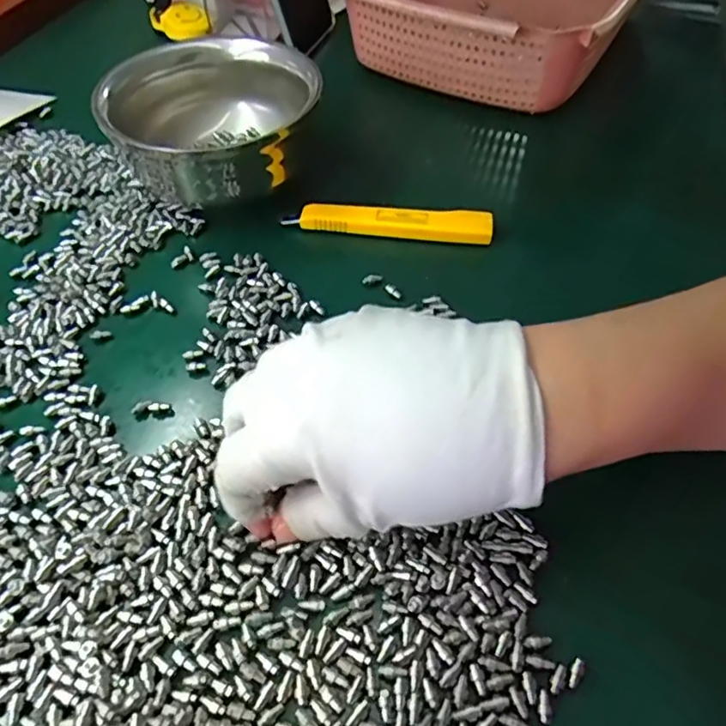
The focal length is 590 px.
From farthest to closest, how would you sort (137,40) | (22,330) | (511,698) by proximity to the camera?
(137,40) > (22,330) > (511,698)

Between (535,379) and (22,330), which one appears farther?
(22,330)

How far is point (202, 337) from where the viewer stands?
30.3cm

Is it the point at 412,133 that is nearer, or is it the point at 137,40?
the point at 412,133

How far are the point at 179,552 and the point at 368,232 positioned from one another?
0.206 m

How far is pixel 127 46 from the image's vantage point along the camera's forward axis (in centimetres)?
51.4

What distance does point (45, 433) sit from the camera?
0.270 meters

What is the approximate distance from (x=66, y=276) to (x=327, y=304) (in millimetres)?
148

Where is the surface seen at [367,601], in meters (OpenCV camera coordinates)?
(0.002, 0.090, 0.222)

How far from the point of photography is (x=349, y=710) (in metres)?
0.200

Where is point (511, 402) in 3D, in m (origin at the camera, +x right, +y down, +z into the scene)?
(0.045, 0.012, 0.179)

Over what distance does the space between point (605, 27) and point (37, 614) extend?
42.5cm

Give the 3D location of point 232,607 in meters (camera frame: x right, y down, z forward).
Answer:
(-0.049, 0.091, 0.221)

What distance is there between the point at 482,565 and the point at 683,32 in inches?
20.91

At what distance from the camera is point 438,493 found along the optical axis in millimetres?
184

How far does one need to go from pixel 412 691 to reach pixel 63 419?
19.2cm

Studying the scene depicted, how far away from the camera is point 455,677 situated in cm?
20.5

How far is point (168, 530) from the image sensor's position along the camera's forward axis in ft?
0.787

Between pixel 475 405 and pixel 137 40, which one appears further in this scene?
pixel 137 40

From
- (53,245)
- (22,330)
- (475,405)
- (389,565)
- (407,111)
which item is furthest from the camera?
(407,111)

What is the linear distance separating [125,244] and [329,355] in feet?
0.665

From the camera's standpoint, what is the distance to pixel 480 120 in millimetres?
433

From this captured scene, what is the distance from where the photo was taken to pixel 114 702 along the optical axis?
20.1 cm
